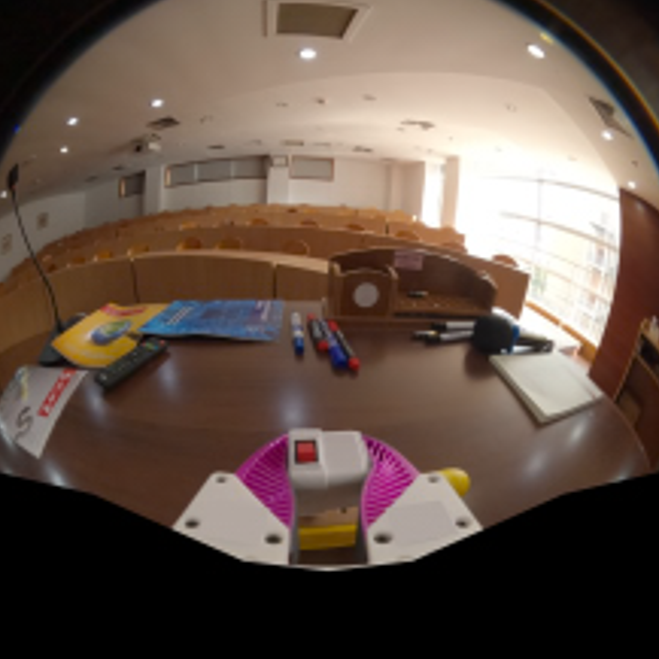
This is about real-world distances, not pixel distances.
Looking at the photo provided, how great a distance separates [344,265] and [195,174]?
7349mm

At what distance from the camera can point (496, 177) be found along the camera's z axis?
406.0 centimetres

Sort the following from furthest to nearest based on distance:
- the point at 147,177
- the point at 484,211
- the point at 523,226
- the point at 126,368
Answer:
1. the point at 147,177
2. the point at 484,211
3. the point at 523,226
4. the point at 126,368

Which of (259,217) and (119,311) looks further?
(259,217)

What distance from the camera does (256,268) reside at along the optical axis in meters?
1.878

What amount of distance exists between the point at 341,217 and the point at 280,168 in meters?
3.627

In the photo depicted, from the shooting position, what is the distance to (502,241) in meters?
4.360

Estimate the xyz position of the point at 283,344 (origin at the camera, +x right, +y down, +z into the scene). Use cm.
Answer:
(-7.7, 2.6, 44.6)

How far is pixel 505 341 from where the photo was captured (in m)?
0.439

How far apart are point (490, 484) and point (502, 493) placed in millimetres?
20

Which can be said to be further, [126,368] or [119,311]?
[119,311]

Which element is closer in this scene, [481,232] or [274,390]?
[274,390]

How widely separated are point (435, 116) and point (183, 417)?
3.720 meters

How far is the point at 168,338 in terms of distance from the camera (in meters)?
0.434

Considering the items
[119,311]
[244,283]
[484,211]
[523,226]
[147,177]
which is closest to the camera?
[119,311]

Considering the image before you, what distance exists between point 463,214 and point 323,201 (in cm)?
354.6

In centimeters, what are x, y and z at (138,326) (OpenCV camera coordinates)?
(-39.0, -0.6, 43.8)

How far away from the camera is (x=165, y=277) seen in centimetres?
212.9

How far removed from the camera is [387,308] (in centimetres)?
53.5

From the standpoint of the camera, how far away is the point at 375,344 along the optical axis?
46.5 cm

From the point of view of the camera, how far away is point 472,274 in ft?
2.051

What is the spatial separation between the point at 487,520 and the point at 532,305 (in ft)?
16.600

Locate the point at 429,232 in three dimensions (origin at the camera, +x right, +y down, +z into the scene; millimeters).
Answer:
(1469, -1425, 3524)
